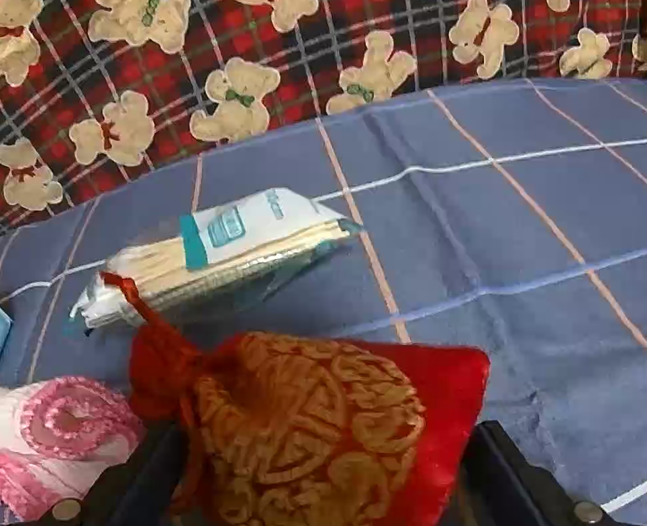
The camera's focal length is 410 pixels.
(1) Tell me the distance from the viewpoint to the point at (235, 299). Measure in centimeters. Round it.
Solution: 17 cm.
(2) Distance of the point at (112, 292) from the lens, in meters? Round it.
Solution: Somewhere near 0.14 m.
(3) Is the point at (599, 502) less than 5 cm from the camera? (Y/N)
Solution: N.
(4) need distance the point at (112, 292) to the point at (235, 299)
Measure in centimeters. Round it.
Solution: roughly 5 cm
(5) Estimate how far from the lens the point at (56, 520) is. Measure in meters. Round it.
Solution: Somewhere near 0.06 m.
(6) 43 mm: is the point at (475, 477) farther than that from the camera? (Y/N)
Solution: Y.
